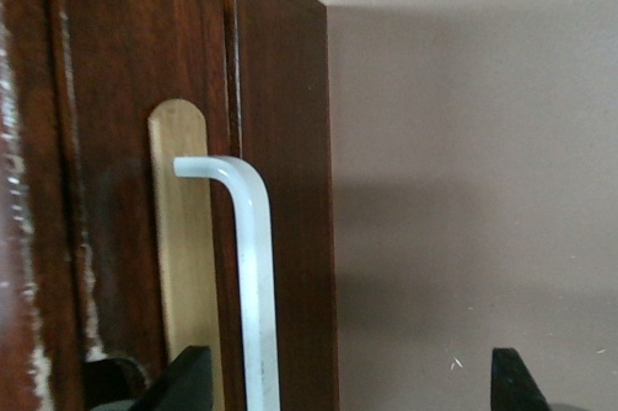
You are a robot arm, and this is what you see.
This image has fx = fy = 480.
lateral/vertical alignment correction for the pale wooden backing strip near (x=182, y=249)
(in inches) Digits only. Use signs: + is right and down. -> (-2.3, -1.7)
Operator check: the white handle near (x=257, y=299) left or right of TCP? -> left
